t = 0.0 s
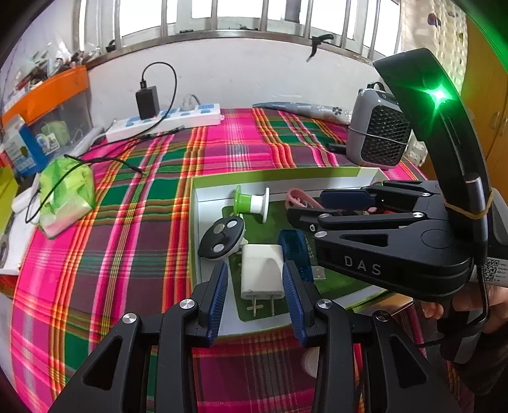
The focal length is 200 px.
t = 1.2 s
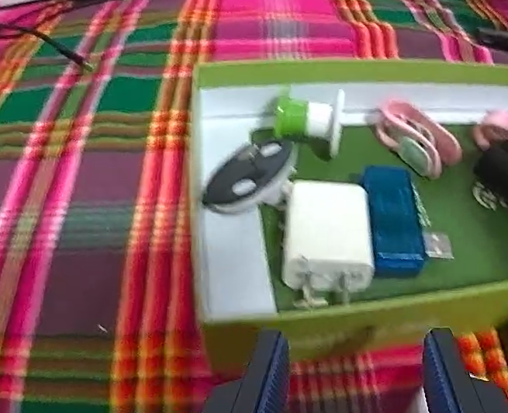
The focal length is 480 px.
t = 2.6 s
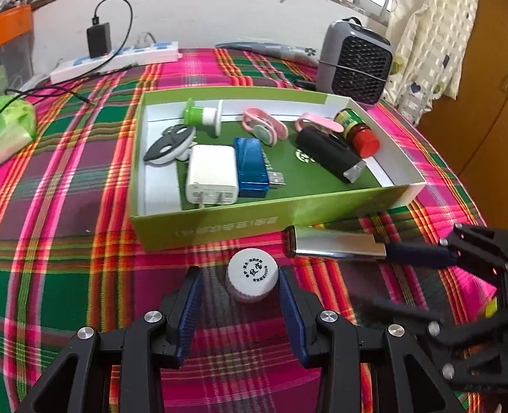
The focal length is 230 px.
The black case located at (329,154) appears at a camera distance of 7.6 in.
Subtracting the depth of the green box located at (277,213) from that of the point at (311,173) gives 2.5 in.
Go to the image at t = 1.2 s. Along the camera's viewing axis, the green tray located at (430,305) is 5.6 in out.
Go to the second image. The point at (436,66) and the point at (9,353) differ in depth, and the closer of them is the point at (9,353).
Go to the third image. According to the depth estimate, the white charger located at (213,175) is 5.7 in from the camera.
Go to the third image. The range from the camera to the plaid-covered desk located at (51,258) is 4.2 in.
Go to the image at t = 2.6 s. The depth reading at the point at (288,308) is 3.6 in.
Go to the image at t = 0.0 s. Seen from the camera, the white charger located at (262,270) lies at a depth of 5.4 in.
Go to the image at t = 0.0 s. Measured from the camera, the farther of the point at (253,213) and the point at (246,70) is the point at (246,70).
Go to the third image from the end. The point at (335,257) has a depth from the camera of 3.4 in.
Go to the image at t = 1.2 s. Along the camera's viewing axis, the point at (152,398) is 6.1 in out.
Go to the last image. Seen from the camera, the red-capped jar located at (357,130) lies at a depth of 8.5 in.
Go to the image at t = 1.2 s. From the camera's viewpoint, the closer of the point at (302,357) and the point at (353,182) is the point at (302,357).
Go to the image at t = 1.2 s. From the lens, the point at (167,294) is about 7.2 in away.
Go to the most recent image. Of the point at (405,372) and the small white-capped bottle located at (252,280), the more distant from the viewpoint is the small white-capped bottle located at (252,280).
